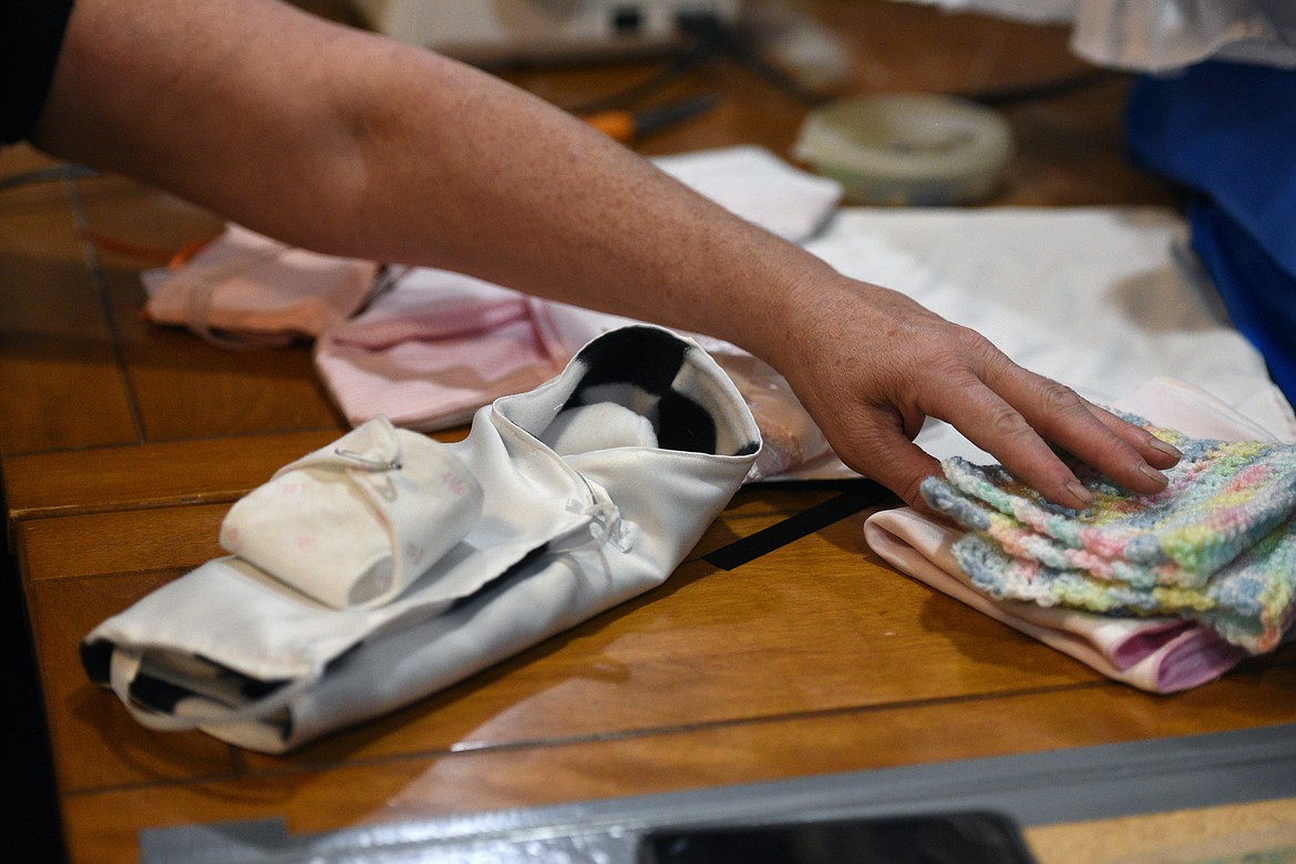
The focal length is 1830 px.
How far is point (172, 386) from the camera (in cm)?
90.6
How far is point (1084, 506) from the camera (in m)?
0.712
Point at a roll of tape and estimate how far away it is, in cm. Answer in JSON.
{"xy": [906, 147], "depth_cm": 117.5}
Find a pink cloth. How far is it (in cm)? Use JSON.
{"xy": [436, 352], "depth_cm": 91.8}
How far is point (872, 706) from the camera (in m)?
0.696
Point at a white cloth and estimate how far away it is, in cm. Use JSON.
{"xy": [475, 586], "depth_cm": 67.2}
